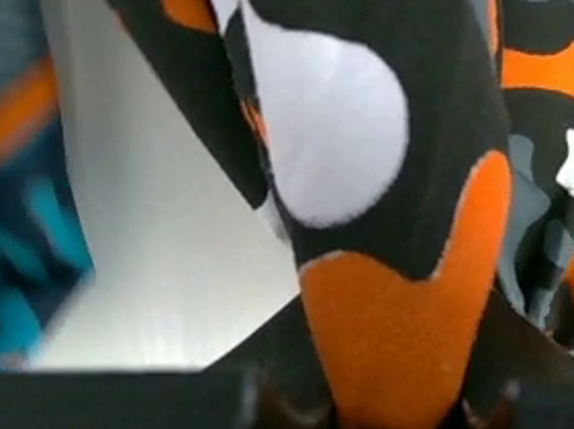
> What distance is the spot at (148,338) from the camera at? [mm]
246 mm
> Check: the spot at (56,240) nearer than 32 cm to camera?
yes
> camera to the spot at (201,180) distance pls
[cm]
23.8 cm
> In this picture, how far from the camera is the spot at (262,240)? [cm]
24.2 cm
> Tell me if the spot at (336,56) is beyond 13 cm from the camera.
no
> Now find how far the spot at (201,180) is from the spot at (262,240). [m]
0.025 m
